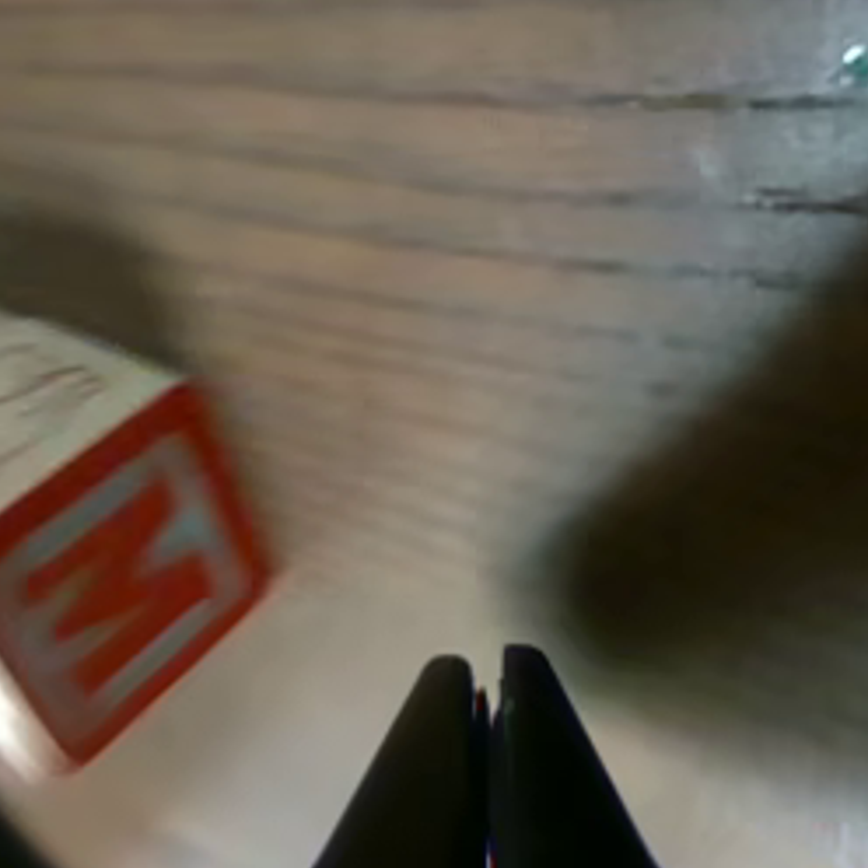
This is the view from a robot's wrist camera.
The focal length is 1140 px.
the red-edged block, width -> The red-edged block: about 0.027 m.
How far away does the red-edged block sit from the point where this was shot? -> Roughly 0.108 m.
